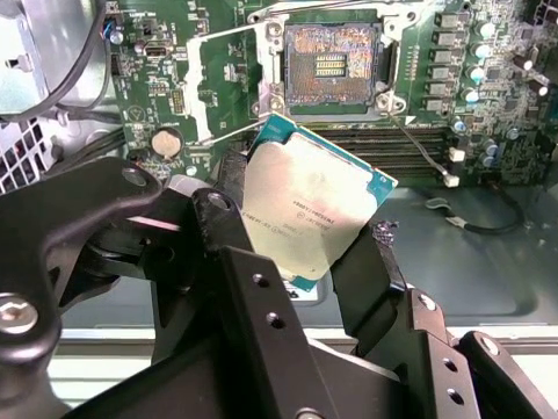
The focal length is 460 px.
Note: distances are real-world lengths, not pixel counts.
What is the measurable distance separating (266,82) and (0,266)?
9.83 inches

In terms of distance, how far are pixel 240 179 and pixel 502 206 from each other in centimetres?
25.6

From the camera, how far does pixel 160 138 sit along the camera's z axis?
1.054ft

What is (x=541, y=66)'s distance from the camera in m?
0.300

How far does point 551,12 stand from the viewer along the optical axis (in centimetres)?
27.5

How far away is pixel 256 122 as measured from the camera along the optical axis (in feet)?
1.047

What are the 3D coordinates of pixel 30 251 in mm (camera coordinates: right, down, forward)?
(-40, 7, 72)

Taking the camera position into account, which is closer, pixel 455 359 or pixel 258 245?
pixel 455 359

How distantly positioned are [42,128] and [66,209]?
0.285 meters

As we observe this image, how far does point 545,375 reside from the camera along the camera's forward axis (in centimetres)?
23.3

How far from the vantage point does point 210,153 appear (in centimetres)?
33.4

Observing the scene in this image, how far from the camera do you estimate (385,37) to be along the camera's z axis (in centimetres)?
28.9

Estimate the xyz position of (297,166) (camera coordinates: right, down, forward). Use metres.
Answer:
(0.006, -0.013, 0.142)

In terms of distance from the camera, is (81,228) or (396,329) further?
(396,329)

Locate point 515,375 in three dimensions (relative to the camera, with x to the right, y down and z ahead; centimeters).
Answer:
(5.2, 3.7, 10.0)

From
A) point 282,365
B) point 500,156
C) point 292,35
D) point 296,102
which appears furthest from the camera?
point 500,156

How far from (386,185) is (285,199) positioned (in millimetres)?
32

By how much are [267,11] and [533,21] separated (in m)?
0.158

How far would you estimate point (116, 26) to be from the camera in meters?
0.288

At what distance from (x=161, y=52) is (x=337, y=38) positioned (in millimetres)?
108

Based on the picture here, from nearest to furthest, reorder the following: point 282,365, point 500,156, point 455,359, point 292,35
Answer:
1. point 282,365
2. point 455,359
3. point 292,35
4. point 500,156

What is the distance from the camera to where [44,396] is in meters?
0.060

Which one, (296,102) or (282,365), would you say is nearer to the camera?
(282,365)
